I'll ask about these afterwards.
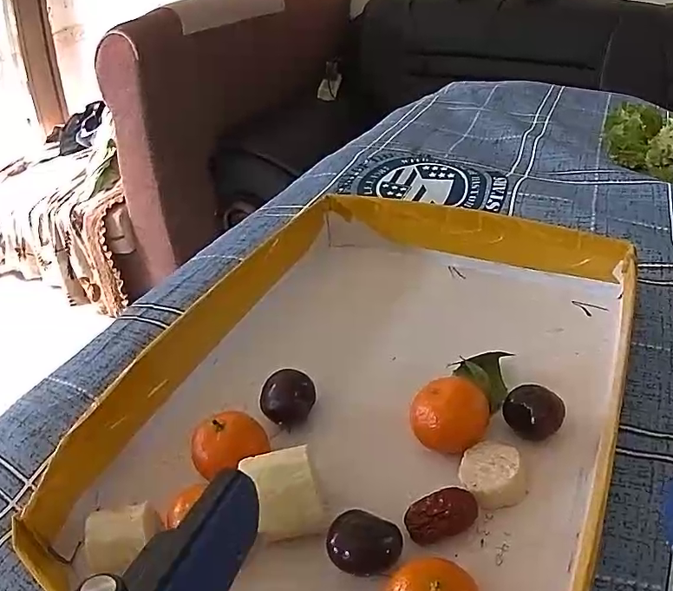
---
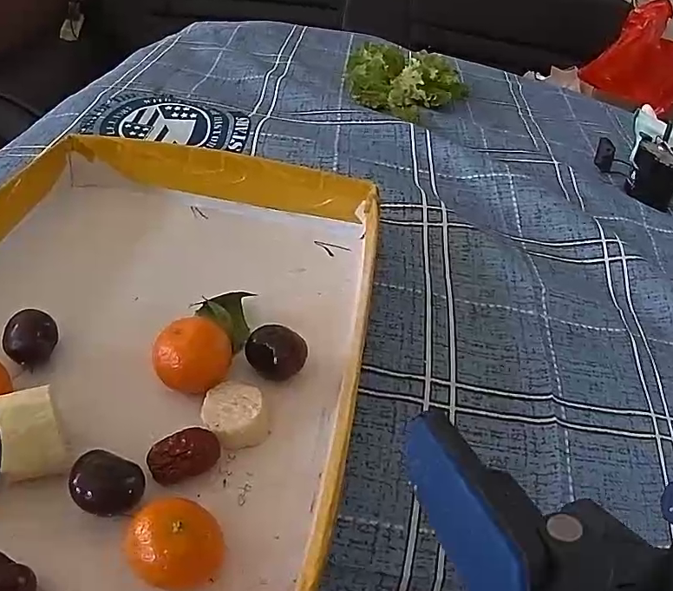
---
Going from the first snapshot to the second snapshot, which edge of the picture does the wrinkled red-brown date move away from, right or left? Right
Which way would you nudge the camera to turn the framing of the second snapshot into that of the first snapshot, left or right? Left
